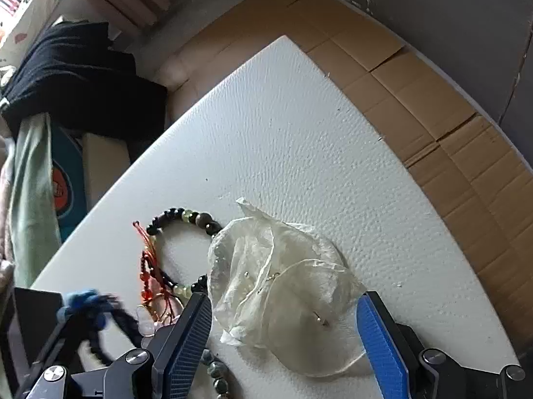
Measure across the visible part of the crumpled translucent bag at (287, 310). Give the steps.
Real size ≈ 6.5 cm
Edges: (270, 353), (320, 233)
Size in the image = √((320 - 270)² + (353 - 233)²) = 130 px
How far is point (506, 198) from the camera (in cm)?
46.3
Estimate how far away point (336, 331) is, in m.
0.13
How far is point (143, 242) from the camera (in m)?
0.20
